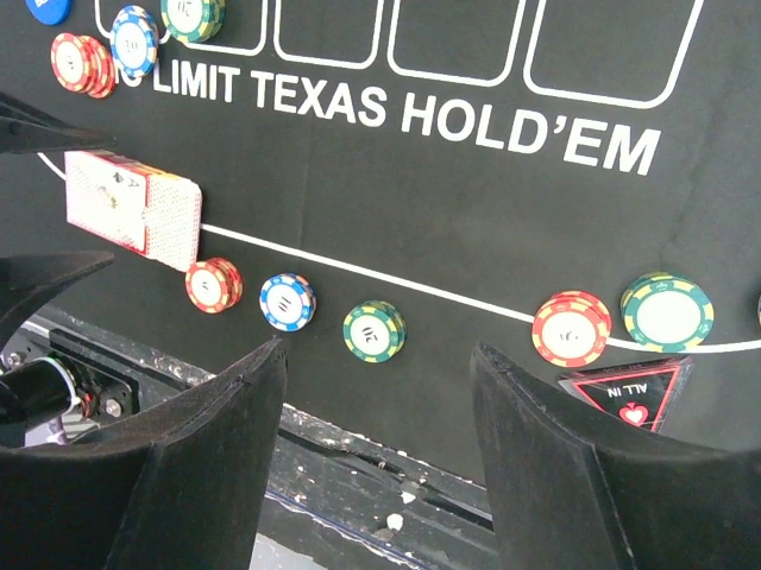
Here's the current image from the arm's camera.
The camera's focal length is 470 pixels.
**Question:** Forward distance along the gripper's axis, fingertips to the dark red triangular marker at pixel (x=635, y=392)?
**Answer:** 0.045 metres

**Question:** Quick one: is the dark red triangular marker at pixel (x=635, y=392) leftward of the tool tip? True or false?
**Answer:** false

